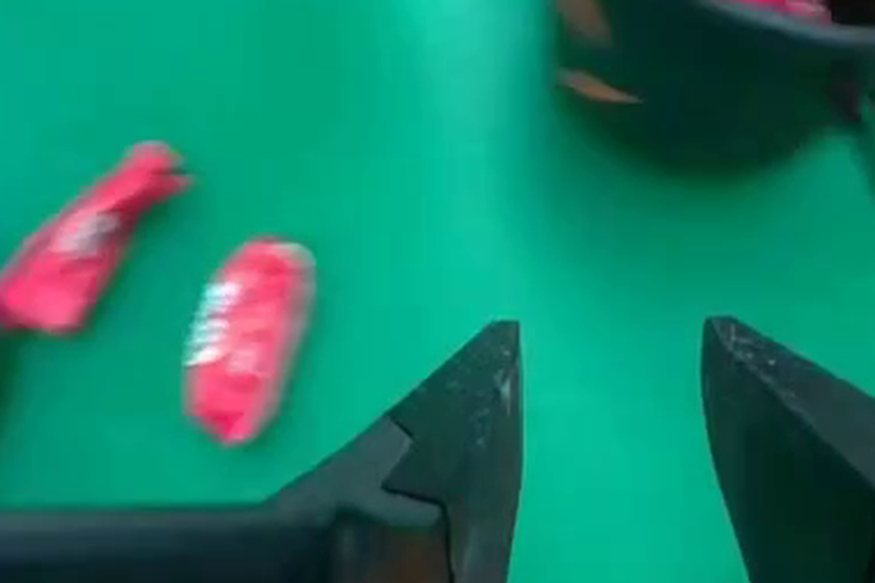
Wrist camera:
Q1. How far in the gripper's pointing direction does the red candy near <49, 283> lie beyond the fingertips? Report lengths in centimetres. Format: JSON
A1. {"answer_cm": 16.7}

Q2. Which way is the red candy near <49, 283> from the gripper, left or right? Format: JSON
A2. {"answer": "left"}

